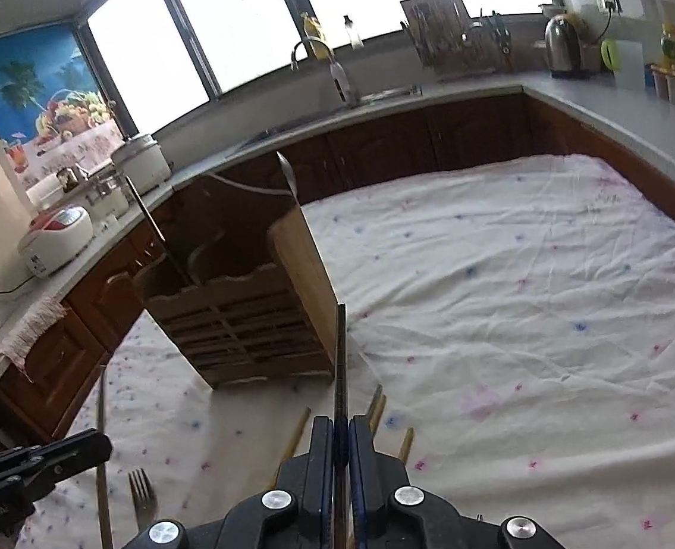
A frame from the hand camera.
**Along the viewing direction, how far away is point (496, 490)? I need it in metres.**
In this image, the depth of point (496, 490) is roughly 0.177 metres.

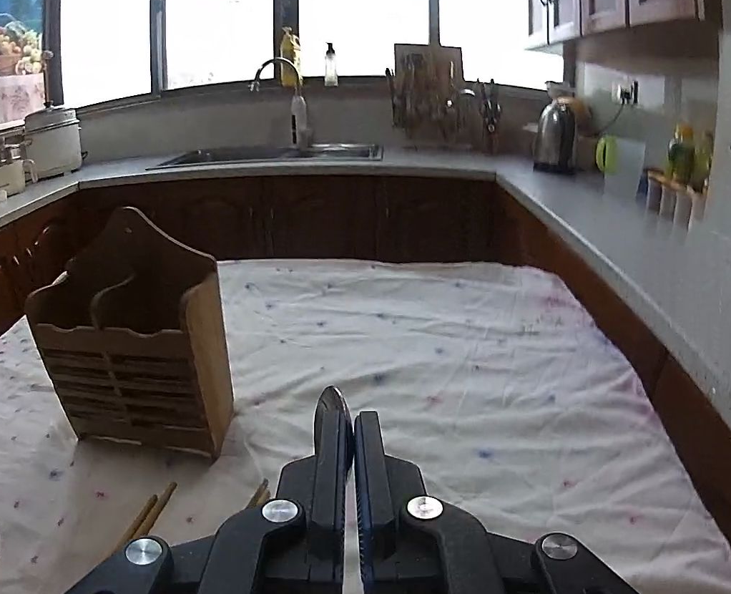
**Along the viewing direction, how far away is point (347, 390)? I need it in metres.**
In this image, the depth of point (347, 390) is roughly 0.404 metres.

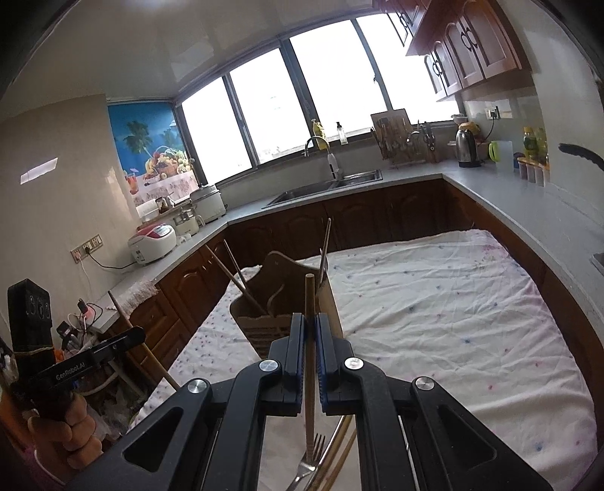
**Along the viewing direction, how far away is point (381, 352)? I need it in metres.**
In this image, the depth of point (381, 352) is roughly 0.342 metres.

